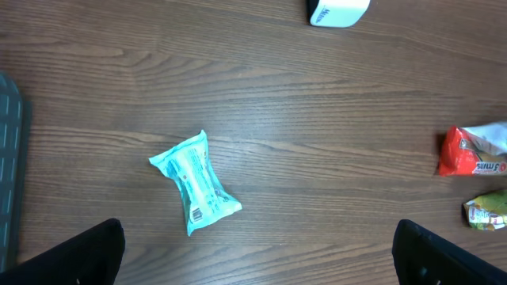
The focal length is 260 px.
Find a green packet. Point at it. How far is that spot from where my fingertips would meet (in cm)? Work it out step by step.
Where the fingertips would meet: pixel (251, 234), depth ≈ 9.5 cm
Green packet: pixel (184, 163), depth ≈ 35.0 cm
Ahead = object depth − fingertip depth = 35.0 − 9.5 = 25.5 cm
Right of the fingertips ≈ -9.5 cm
Down from the fingertips ≈ -0.6 cm
Straight-line distance = √(ahead² + right² + down²) = √(25.5² + (-9.5)² + (-0.6)²) = 27.2 cm
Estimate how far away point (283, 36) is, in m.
0.437
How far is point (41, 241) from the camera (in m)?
0.334
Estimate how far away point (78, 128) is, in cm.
35.6
